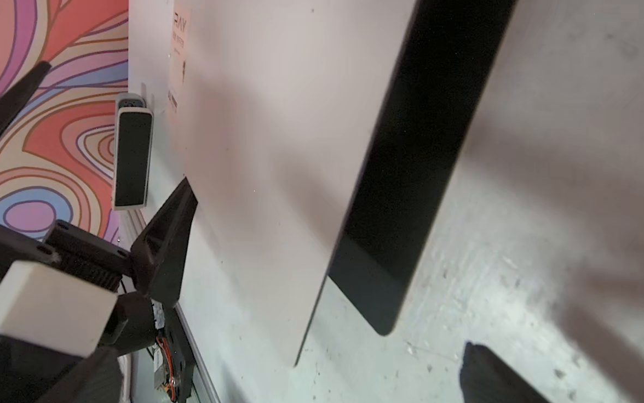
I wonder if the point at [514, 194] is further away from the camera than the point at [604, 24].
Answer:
Yes.
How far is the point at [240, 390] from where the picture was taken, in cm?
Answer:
29.4 cm.
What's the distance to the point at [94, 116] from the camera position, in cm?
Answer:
57.3 cm.
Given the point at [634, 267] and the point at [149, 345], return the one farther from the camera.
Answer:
The point at [149, 345].
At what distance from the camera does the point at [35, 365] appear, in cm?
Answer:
10.9 cm.
